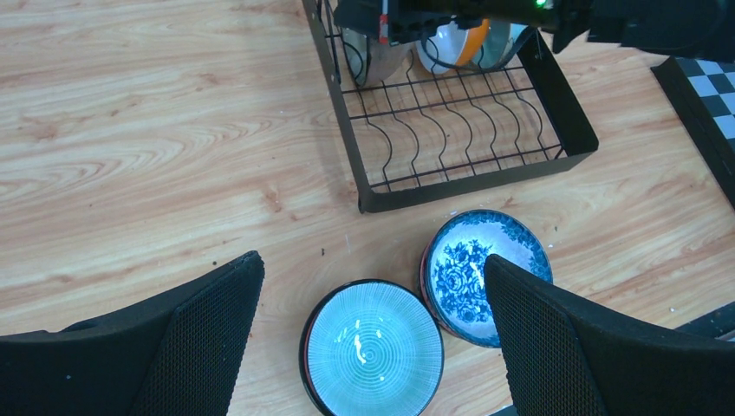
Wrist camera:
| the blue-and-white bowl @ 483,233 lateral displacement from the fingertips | Right: 0.103 meters |
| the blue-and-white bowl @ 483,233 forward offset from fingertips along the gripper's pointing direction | 0.136 meters |
